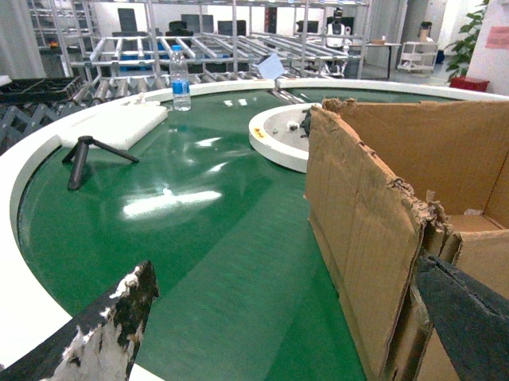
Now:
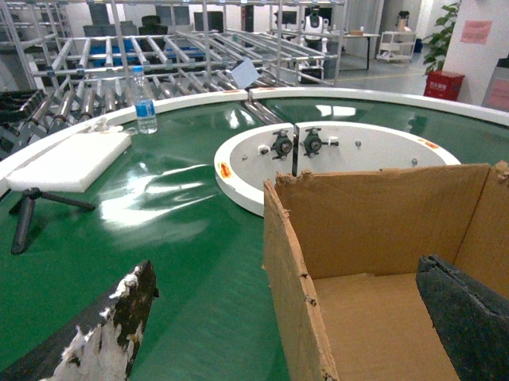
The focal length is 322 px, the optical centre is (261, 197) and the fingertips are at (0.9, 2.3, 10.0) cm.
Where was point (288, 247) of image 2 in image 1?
[343, 134]
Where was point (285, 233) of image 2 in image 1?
[338, 129]
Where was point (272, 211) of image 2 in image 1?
[321, 124]
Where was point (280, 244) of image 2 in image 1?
[330, 147]
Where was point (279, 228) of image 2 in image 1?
[330, 133]
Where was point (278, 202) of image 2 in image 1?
[329, 112]
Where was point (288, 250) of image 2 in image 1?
[343, 138]
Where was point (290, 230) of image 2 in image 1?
[345, 124]
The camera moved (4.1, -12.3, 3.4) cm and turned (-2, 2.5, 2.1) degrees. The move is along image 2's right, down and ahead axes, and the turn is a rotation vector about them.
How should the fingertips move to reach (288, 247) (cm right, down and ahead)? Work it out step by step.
Match in image 1: (343, 134)
Lens distortion: small
With the camera's turn undone = (343, 134) rotated by (2, -2.5, -2.1) degrees = (326, 120)
Disparity in y = 120 − 247 = -127 px
Pixels from centre = 120 − 197 = -77 px
Depth = (focal length × move down − pixels from centre × move ahead) ÷ disparity = (322 × (-12.3) − (-77) × 3.4) ÷ (-127) = (-3960.6 − (-261.8)) ÷ (-127) = -3698.8 ÷ (-127) = 29.1 cm
Right of the camera = (x − centre x) × depth ÷ focal length = (288 − 261) × 29.1 ÷ 322 = 2.4 cm
Down from the camera = (y − centre y) × depth ÷ focal length = (247 − 197) × 29.1 ÷ 322 = 4.5 cm
Offset = (right, down, depth) − fingertips = (2.4, 4.5, 29.1) − (0.9, 2.3, 10.0) = (1.5, 2.2, 19.1) cm
If I closed now, would that point be between the fingertips? no
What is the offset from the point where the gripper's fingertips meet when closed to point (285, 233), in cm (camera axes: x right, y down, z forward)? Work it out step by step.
Match in image 1: (338, 129)
Lens distortion: small
With the camera's turn undone = (338, 129) rotated by (2, -2.5, -2.1) degrees = (321, 115)
Disparity in y = 115 − 233 = -118 px
Pixels from centre = 115 − 197 = -82 px
Depth = (focal length × move down − pixels from centre × move ahead) ÷ disparity = (322 × (-12.3) − (-82) × 3.4) ÷ (-118) = (-3960.6 − (-278.8)) ÷ (-118) = -3681.8 ÷ (-118) = 31.2 cm
Right of the camera = (x − centre x) × depth ÷ focal length = (285 − 261) × 31.2 ÷ 322 = 2.3 cm
Down from the camera = (y − centre y) × depth ÷ focal length = (233 − 197) × 31.2 ÷ 322 = 3.5 cm
Offset = (right, down, depth) − fingertips = (2.3, 3.5, 31.2) − (0.9, 2.3, 10.0) = (1.4, 1.2, 21.2) cm
If I closed now, would that point be between the fingertips? no
